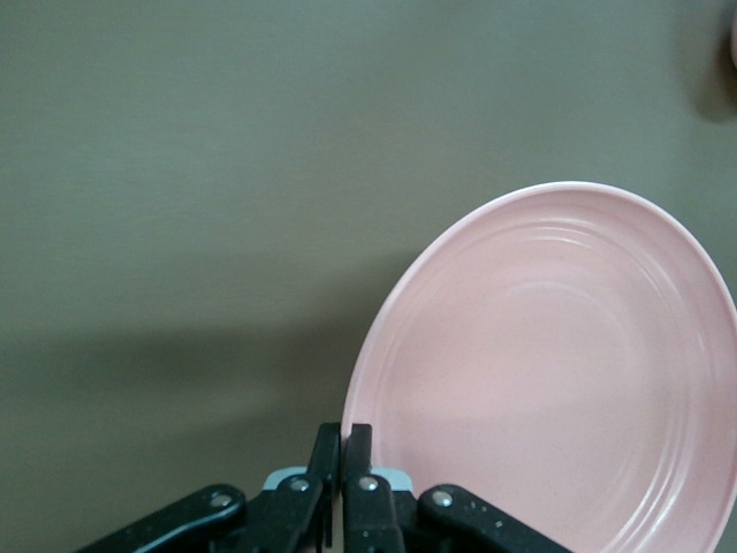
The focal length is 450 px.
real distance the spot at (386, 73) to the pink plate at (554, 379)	19.6 cm.
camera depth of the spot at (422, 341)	17.9 cm.
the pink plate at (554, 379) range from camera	20.6 cm.
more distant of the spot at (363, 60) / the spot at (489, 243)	The spot at (363, 60).
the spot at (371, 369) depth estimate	16.3 cm.
